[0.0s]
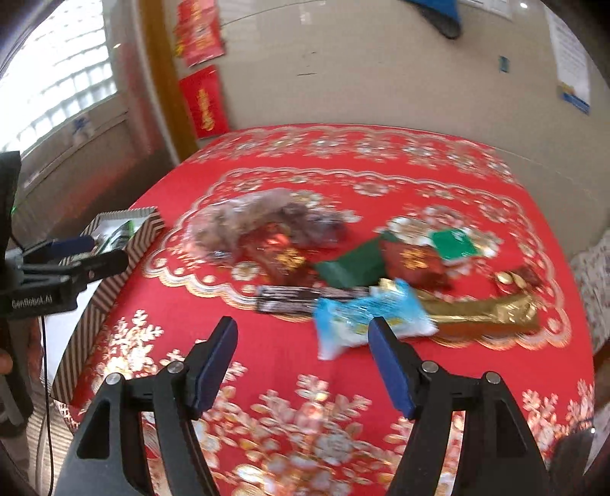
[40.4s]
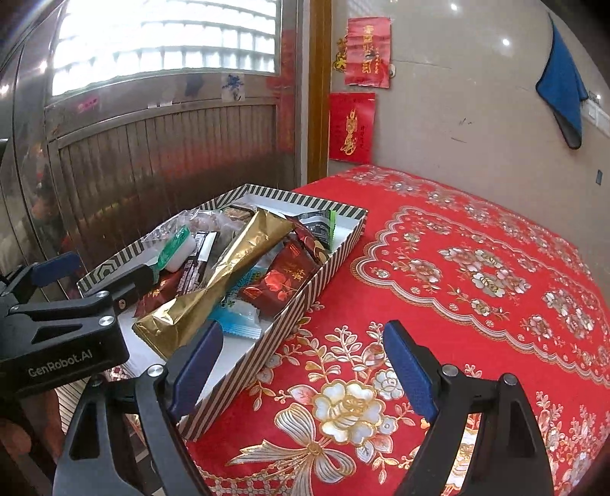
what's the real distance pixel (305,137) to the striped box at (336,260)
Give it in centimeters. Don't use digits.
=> sixty-four centimetres
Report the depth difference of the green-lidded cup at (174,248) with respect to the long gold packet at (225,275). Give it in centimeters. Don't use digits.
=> three centimetres
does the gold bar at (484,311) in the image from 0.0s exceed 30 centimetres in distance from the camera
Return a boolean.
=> false
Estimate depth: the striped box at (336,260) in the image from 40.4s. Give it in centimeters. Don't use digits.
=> twenty-four centimetres
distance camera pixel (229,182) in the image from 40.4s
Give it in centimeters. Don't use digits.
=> fifty-nine centimetres
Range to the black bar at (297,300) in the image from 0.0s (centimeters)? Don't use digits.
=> twenty centimetres
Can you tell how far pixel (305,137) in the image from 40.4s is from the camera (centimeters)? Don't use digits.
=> seventy-two centimetres
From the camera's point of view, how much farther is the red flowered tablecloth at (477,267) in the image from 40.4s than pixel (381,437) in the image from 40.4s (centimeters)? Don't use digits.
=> fifteen centimetres
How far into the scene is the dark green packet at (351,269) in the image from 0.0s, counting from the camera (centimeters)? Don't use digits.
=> twenty-two centimetres
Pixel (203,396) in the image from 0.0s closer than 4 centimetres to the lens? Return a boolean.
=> false
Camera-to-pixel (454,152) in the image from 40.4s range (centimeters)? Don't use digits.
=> fifty-five centimetres
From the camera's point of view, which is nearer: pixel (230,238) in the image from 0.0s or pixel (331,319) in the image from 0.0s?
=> pixel (331,319) in the image from 0.0s
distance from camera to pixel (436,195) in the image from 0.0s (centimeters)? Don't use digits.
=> thirty centimetres
